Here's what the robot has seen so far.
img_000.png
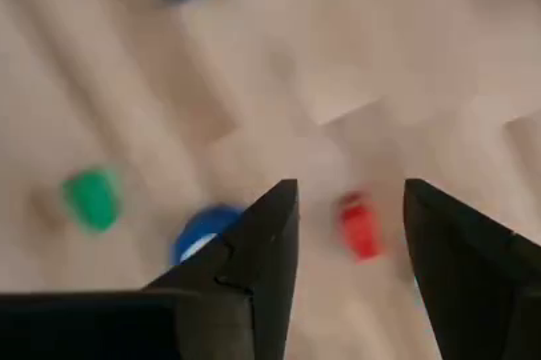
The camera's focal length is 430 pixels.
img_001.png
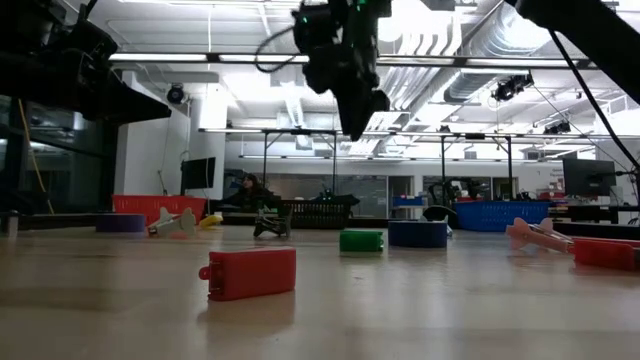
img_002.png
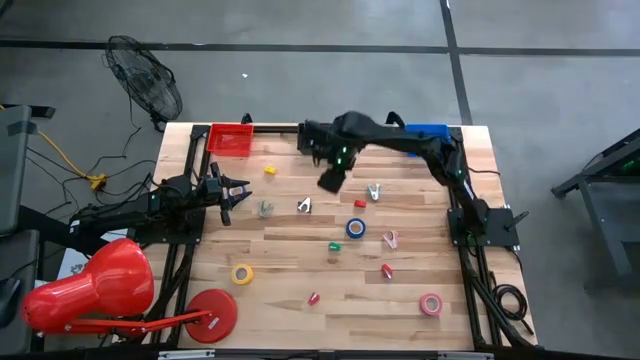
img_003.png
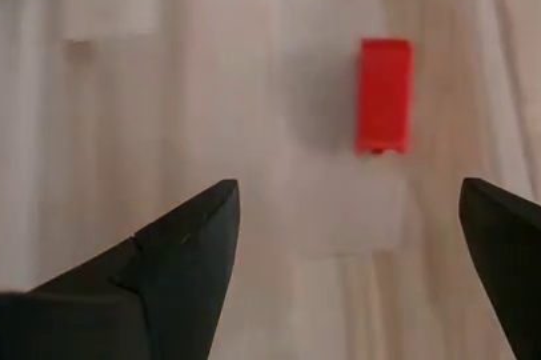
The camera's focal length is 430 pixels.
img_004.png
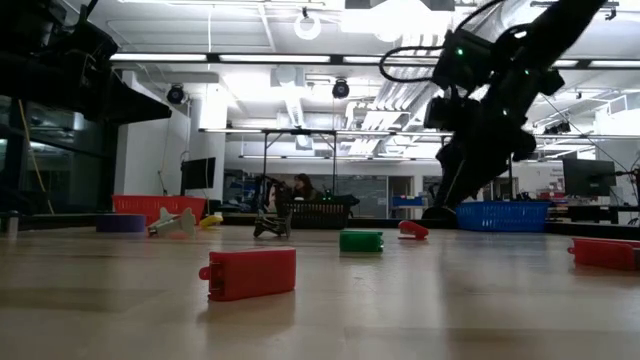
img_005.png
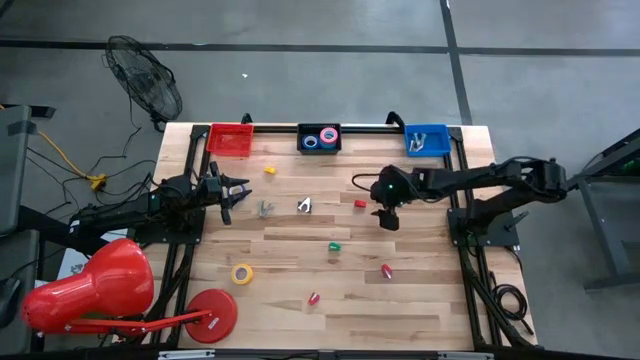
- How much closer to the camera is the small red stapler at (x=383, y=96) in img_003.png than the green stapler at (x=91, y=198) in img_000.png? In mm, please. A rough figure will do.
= 123
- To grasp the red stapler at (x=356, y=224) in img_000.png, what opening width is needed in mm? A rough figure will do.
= 23
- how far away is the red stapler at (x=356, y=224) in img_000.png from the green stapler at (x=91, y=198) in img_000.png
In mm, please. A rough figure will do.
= 165
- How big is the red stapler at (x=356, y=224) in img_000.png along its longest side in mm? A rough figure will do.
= 41
